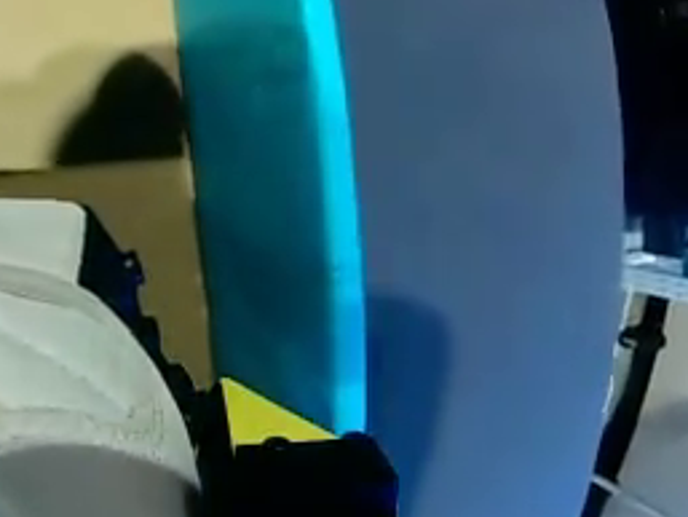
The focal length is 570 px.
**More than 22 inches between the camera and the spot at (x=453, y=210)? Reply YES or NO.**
NO

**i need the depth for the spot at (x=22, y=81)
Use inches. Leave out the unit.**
8.0

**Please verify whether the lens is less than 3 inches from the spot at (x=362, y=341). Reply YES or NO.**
NO

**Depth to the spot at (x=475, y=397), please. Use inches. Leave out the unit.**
14.0

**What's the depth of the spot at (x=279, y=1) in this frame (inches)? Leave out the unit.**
5.0

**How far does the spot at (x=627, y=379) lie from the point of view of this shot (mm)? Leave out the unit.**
1753

